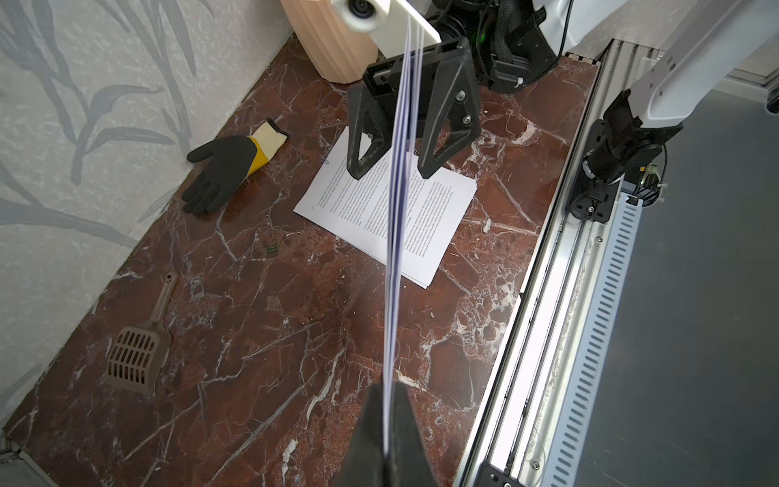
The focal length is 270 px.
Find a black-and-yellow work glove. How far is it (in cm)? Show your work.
Position in the image: (239, 154)
Edges: (183, 200), (269, 118)
Size in the image = √((269 - 183)² + (200 - 118)²) = 119 px
True size ≈ 23.9 cm
Distance = focal length × true size / size in the image = 270 × 23.9 / 119 = 54.2 cm
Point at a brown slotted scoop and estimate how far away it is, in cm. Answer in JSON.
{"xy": [142, 343], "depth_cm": 47.3}
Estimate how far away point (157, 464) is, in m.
0.434
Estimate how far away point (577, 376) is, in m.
0.420
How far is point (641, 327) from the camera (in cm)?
43.1
